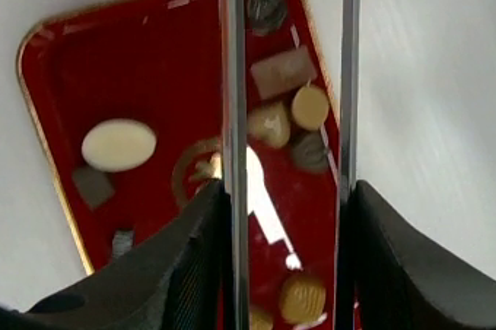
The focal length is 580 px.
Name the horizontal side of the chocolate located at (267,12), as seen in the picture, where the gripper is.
right
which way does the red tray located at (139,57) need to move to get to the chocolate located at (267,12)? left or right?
right
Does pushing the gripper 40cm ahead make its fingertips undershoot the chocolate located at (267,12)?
no
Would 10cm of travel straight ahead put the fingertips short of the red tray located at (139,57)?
yes
